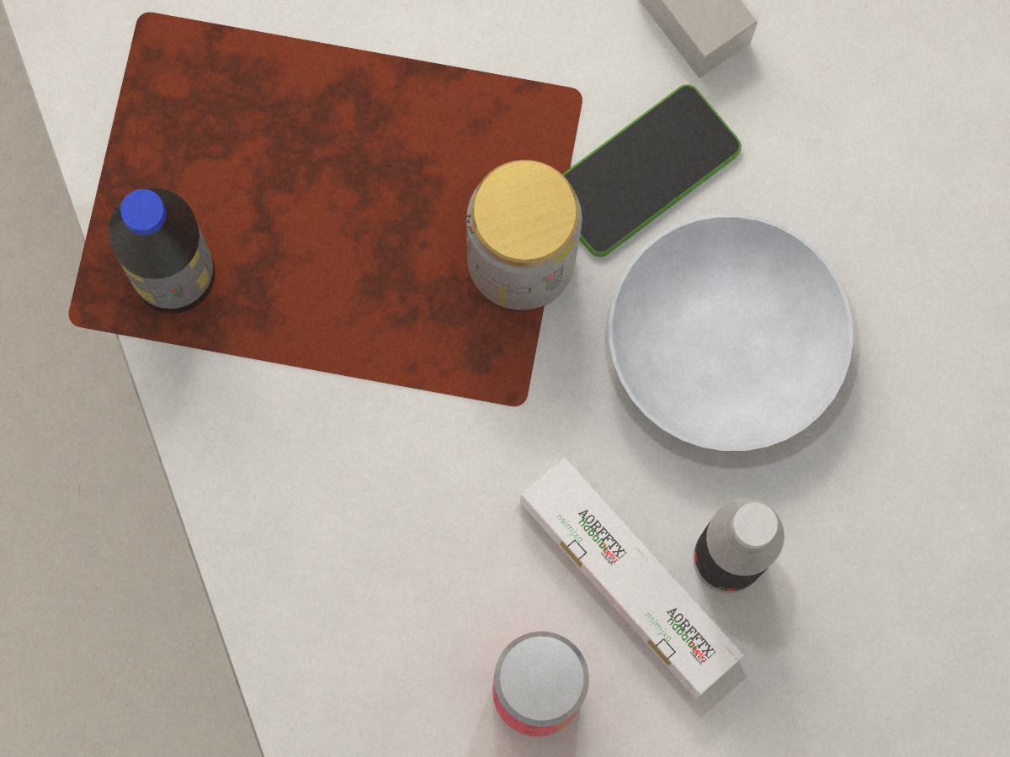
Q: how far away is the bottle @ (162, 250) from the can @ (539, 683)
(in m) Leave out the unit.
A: 0.41
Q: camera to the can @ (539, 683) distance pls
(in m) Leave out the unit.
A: 1.56
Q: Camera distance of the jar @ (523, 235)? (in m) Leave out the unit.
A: 1.61
